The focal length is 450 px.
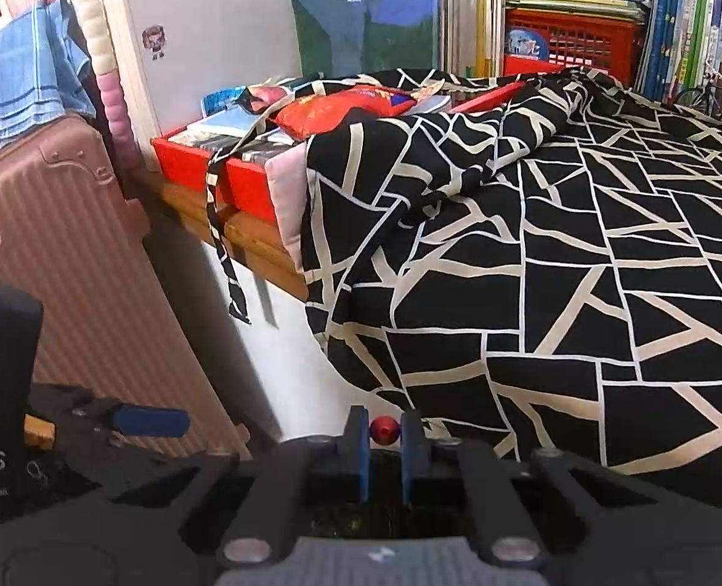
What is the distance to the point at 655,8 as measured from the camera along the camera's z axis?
0.470 m

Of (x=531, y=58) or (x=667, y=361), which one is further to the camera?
(x=531, y=58)

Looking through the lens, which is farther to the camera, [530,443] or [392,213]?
[392,213]

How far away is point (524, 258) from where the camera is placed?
0.300 m

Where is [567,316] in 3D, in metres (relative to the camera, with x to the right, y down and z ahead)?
(0.123, 0.013, 0.256)

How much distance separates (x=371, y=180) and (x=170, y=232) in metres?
0.389

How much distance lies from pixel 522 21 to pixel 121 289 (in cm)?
69.7

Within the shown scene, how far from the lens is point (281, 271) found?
399mm

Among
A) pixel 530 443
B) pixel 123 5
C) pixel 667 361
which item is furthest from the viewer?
pixel 123 5

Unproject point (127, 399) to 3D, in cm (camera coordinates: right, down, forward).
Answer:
(-30.7, 13.6, 53.5)

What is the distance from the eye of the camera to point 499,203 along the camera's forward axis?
362 millimetres

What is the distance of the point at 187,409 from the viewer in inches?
24.27

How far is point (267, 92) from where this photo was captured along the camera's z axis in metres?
0.457

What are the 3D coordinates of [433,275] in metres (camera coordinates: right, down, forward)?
(0.046, -0.011, 0.291)

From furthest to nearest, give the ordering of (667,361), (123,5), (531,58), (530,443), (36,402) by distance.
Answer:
1. (531,58)
2. (123,5)
3. (530,443)
4. (667,361)
5. (36,402)

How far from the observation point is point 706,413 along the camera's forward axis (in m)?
0.185

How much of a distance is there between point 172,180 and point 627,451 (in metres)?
0.513

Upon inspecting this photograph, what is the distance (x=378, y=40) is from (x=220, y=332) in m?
0.498

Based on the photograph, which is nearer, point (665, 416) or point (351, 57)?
point (665, 416)

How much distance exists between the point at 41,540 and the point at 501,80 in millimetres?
601

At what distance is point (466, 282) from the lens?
0.945ft

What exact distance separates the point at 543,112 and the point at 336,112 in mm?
234

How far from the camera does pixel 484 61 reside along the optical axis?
0.623 meters
